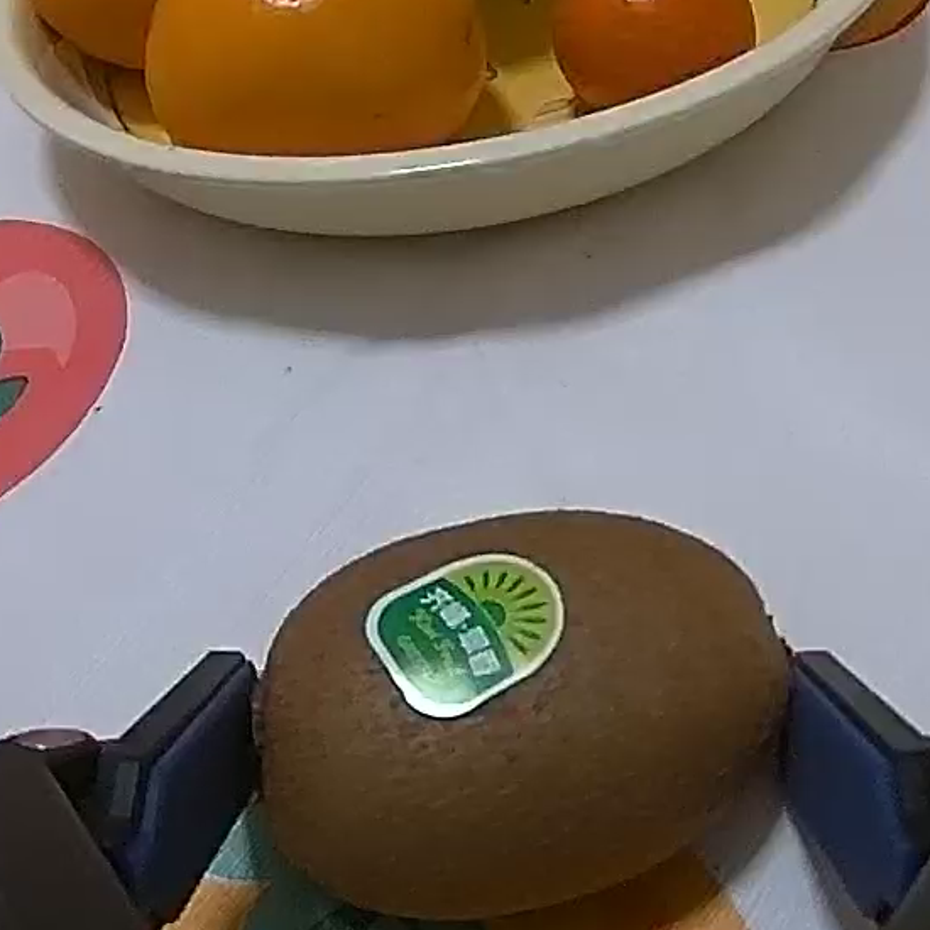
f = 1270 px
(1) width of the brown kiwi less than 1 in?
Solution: no
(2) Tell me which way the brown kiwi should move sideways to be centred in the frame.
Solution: left
